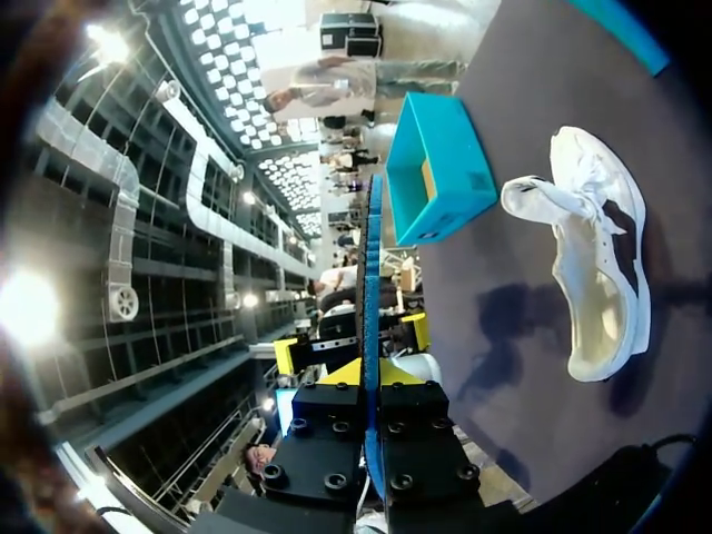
Q: So how far away from us is point x=286, y=207 in this picture? Roughly is fine. Use a full sentence.
A: The distance from the camera to point x=286, y=207 is 7.3 m.
Q: Is point x=525, y=404 or is point x=194, y=346 the farther one from the camera? Use a full sentence.
A: Between point x=525, y=404 and point x=194, y=346, the more distant from the lens is point x=194, y=346.
Q: What is the true 3D distance from point x=525, y=404 to point x=194, y=346? Roughly is fine. Use a full sentence.
A: Point x=194, y=346 lies at a distance from point x=525, y=404 of about 6.0 m.
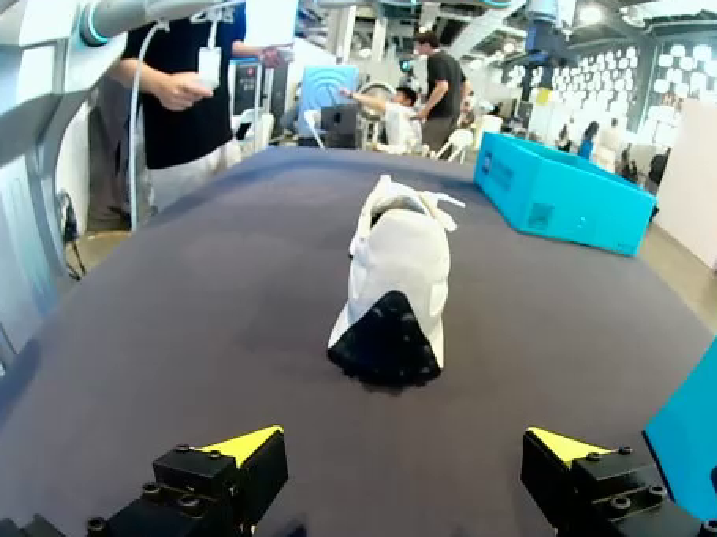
Q: So how far away from us is point x=657, y=107 in this picture? Roughly is fine. Use a full sentence.
A: The distance from the camera to point x=657, y=107 is 3.5 m.
Q: Is point x=147, y=400 or is point x=314, y=279 the farther one from the camera? Use a full sentence.
A: Between point x=147, y=400 and point x=314, y=279, the more distant from the lens is point x=314, y=279.
Q: What is the true 3D distance from point x=638, y=257 to point x=161, y=427? Roughly is fine. Use a full sentence.
A: Point x=161, y=427 lies at a distance from point x=638, y=257 of about 0.8 m.
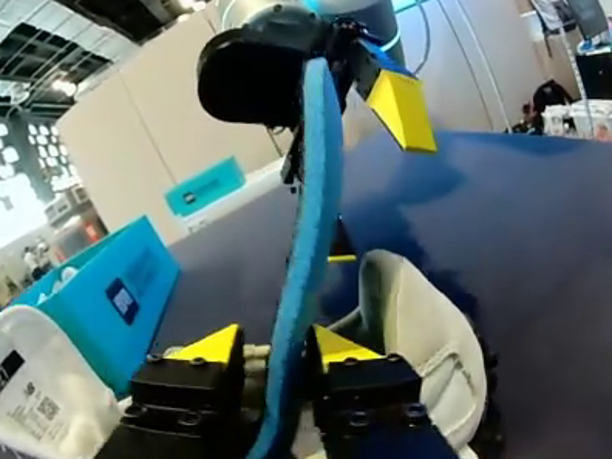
Q: So how far away from us is point x=407, y=229 in this picture? Roughly is fine. Use a full sentence.
A: The distance from the camera to point x=407, y=229 is 0.4 m.
Q: Is point x=530, y=30 or is point x=13, y=187 the farther one from the camera? Use a full sentence.
A: Between point x=530, y=30 and point x=13, y=187, the more distant from the lens is point x=13, y=187.
Q: What is the true 3D distance from point x=90, y=348 to point x=13, y=187? Roughly is fine. Use a full sentence.
A: Point x=13, y=187 lies at a distance from point x=90, y=348 of about 8.6 m.
